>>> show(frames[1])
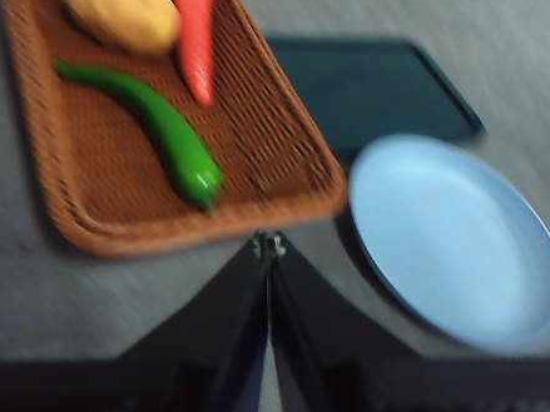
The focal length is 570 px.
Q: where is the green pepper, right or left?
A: left
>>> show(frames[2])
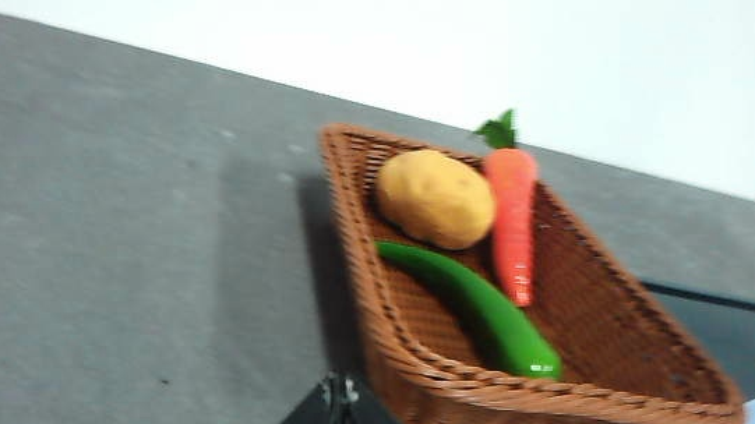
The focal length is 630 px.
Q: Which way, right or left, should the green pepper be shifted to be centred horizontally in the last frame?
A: left
